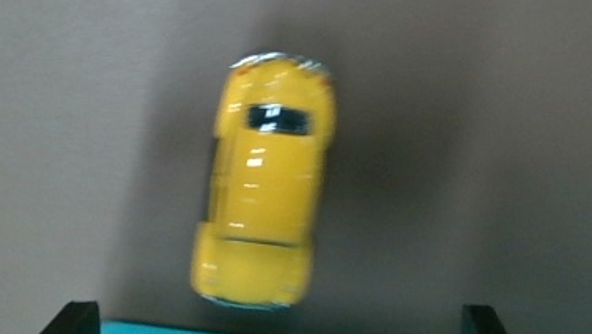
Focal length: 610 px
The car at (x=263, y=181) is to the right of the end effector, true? nope
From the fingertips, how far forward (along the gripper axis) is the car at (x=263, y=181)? Estimated 2.6 inches.
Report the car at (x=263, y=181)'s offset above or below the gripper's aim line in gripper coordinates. Move the gripper 0.8 inches up.
